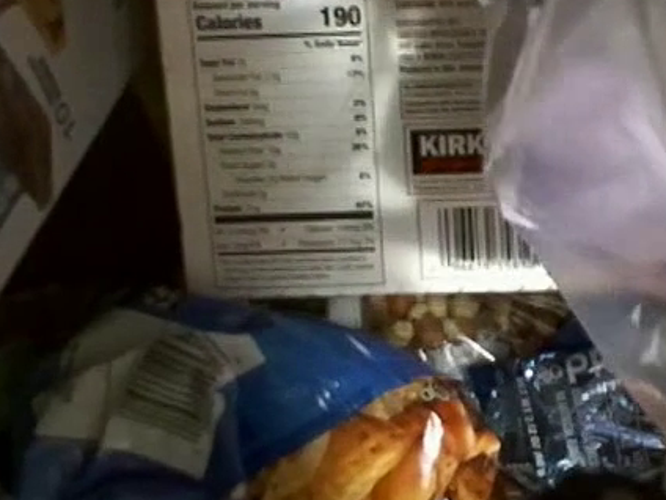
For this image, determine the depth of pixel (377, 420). 34 centimeters
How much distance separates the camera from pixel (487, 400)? 39 centimeters
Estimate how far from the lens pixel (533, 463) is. 39 centimeters
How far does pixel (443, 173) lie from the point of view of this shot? 34 centimeters
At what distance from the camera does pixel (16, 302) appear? 38 centimeters
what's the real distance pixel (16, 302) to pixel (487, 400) 15 centimeters
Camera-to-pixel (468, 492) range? 38 centimeters
